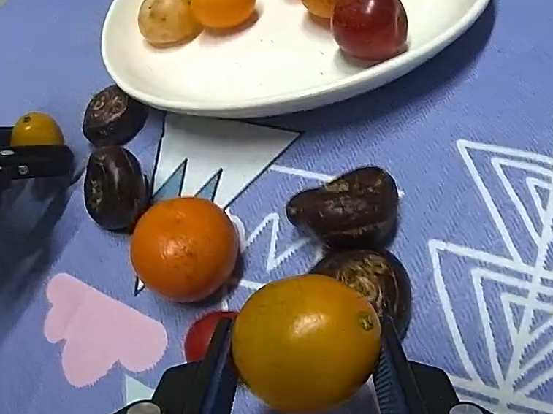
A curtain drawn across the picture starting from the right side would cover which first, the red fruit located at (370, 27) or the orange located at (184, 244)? the red fruit
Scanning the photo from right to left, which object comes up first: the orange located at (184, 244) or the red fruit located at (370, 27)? the red fruit
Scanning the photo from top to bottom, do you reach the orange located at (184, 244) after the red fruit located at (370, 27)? yes
